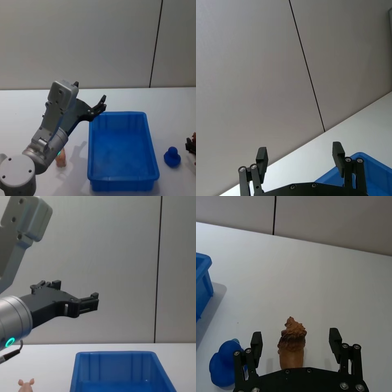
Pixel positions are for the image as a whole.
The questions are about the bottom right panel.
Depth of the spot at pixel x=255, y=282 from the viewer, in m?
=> 0.322 meters.
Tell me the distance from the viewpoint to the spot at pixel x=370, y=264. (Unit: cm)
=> 43.0 centimeters.
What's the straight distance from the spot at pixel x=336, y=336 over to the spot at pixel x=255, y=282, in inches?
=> 8.4 inches.
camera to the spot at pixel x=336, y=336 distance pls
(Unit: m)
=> 0.159 meters.
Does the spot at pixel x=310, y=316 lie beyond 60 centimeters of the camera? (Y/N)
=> N.
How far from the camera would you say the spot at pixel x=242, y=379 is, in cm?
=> 12.2 centimeters.
